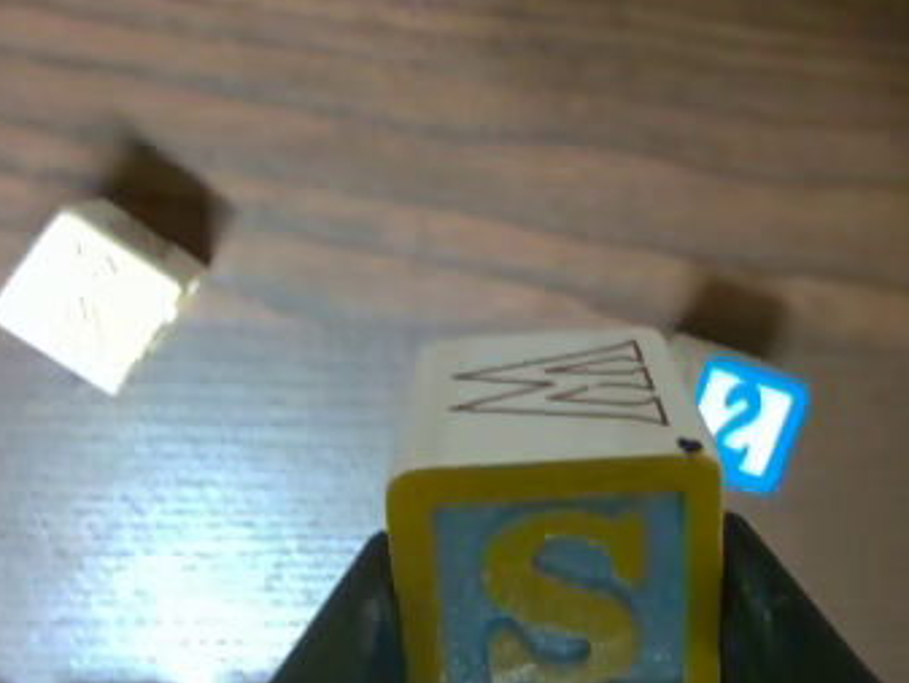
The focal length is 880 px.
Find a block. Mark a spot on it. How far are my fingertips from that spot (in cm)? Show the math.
Where the fingertips would meet: pixel (534, 604), depth: about 9.5 cm
Block: pixel (554, 487), depth: about 7.9 cm
Forward = object depth - fingertip depth = 7.9 - 9.5 = -1.6 cm
Right of the fingertips: about 0.2 cm
Down from the fingertips: about -1.6 cm
Straight-line distance = sqrt(forward^2 + right^2 + down^2) = sqrt((-1.6)^2 + 0.2^2 + (-1.6)^2) = 2.3 cm
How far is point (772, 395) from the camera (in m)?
0.220
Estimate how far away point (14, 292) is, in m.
0.187
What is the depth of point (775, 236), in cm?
24.6
